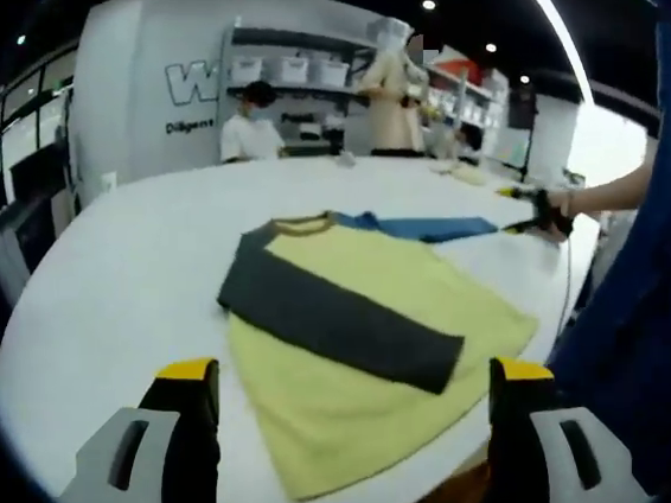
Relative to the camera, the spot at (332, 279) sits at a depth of 35.4 cm.
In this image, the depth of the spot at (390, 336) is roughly 26.3 cm.
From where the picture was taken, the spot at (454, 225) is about 56.2 cm away.
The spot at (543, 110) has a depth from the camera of 321.8 cm.
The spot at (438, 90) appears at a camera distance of 277.8 cm.
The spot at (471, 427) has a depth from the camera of 16.5 cm.
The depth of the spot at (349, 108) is 276.5 cm.
